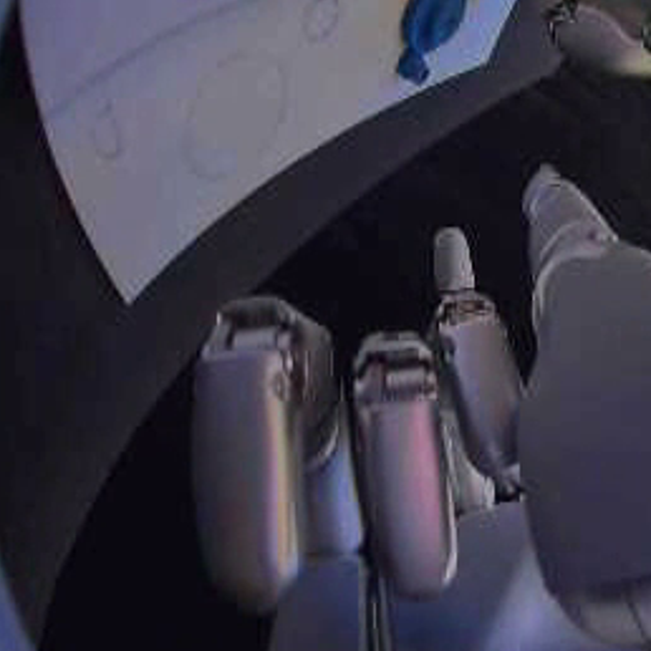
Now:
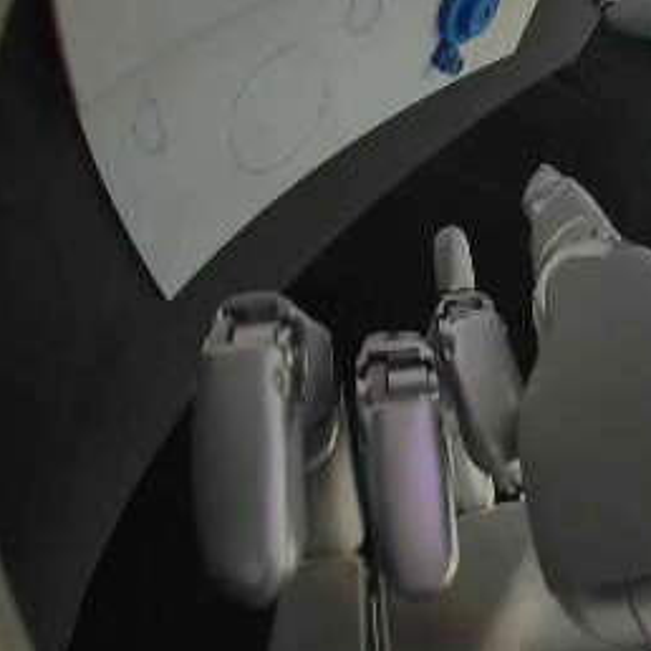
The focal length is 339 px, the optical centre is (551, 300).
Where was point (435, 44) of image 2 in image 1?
[399, 51]
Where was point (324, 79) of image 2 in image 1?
[282, 85]
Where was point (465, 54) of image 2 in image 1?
[432, 62]
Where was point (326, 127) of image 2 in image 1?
[286, 133]
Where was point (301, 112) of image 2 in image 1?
[259, 118]
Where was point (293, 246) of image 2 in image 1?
[257, 251]
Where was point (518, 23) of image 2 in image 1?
[489, 33]
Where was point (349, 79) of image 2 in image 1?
[309, 86]
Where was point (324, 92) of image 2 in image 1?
[282, 98]
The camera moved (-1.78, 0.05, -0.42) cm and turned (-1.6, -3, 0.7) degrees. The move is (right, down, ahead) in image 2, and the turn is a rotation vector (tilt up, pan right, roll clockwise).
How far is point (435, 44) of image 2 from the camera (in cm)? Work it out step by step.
In image 1: (399, 51)
Lens distortion: too large to triangulate
Estimated depth ≈ 22.9 cm
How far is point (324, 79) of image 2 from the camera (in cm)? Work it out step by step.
In image 1: (282, 85)
Lens distortion: too large to triangulate
Estimated depth ≈ 15.0 cm
